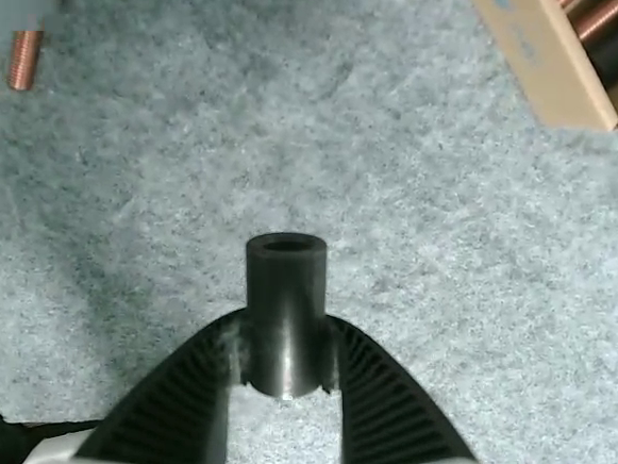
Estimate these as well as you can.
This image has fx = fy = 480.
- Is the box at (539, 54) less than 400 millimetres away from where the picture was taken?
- yes
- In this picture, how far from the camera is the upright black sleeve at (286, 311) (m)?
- About 0.112 metres.
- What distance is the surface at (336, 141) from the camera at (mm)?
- It's 223 millimetres away.
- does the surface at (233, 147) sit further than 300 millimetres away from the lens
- no
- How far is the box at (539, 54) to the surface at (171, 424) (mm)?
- About 184 millimetres.
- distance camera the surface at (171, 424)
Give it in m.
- 0.088 metres.
